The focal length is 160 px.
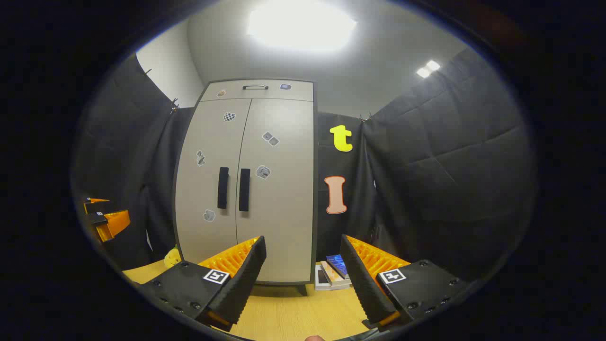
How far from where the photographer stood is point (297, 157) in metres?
0.507

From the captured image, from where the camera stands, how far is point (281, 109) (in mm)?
539

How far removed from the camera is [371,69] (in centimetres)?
134.9

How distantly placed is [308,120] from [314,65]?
1.624 meters

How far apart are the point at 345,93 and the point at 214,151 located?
197.2 centimetres

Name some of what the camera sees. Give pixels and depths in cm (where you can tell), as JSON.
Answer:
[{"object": "cabinet", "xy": [246, 184], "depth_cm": 43.5}, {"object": "wooden table", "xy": [293, 312]}]

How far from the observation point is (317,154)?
518mm

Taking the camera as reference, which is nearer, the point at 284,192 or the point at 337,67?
the point at 284,192

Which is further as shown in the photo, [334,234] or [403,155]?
[334,234]

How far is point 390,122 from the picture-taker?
2.812 ft

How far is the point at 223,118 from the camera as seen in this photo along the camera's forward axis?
1.622 ft

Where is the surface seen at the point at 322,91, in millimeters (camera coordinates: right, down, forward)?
(248, -1281, 1767)

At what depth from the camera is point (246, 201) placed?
42.8 cm

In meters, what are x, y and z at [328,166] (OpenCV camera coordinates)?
(0.199, -0.070, 1.198)

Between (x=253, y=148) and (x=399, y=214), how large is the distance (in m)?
0.901

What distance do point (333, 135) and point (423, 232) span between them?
1.079 meters

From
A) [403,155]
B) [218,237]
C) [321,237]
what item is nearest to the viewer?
[218,237]

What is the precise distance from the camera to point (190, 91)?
1.502 metres
